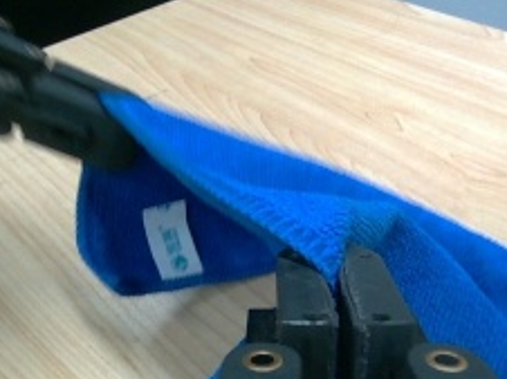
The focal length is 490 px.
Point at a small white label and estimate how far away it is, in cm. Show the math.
Pixel: (171, 245)
Endpoints: (148, 248), (192, 236)
Apparent span = √((192 - 148)² + (248 - 236)²) = 46 px
Actual span ≈ 2.0 cm
Distance from the camera = focal length · actual span / apparent span = 490 · 2.0 / 46 = 21.3 cm
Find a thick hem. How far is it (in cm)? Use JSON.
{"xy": [335, 276], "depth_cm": 9.8}
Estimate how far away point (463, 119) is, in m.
0.333
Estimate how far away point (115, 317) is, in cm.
23.2
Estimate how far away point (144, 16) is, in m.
0.478
